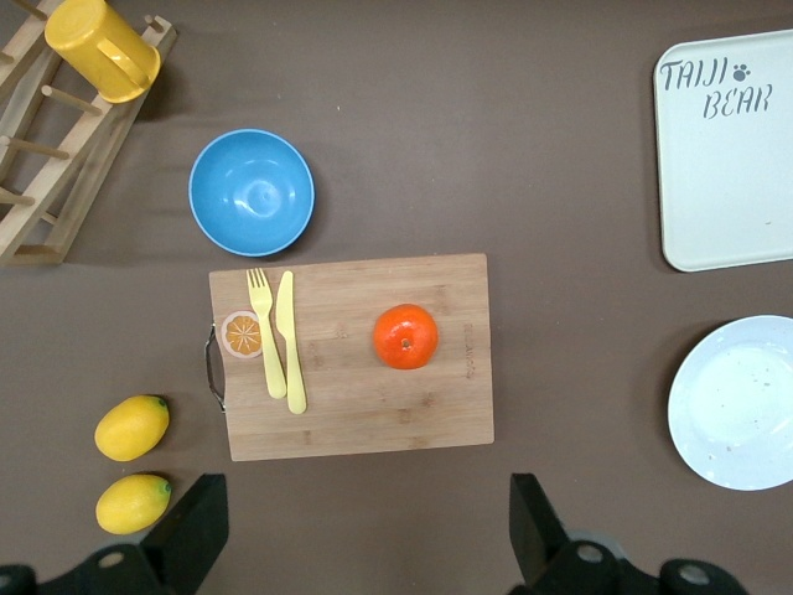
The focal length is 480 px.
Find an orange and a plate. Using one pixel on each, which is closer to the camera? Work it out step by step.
Orange: pixel (405, 329), depth ≈ 52.2 cm
Plate: pixel (731, 399), depth ≈ 60.8 cm
Compare the depths: 52.2 < 60.8
Closer: orange
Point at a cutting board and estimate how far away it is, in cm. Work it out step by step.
Location: (367, 408)
Edge pixels: (223, 366), (489, 348)
Size in pixels = √((489 - 223)² + (366 - 348)²) = 267 px
True size ≈ 32.1 cm
Distance = focal length · true size / size in pixels = 480 · 32.1 / 267 = 57.7 cm
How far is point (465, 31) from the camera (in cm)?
54.9
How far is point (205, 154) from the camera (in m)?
0.512
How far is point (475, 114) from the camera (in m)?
0.561
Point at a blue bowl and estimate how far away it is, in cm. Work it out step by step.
Location: (252, 185)
Edge pixels: (188, 192), (314, 192)
Size in pixels = 314 - 188 = 126 px
True size ≈ 13.5 cm
Distance = focal length · true size / size in pixels = 480 · 13.5 / 126 = 51.4 cm
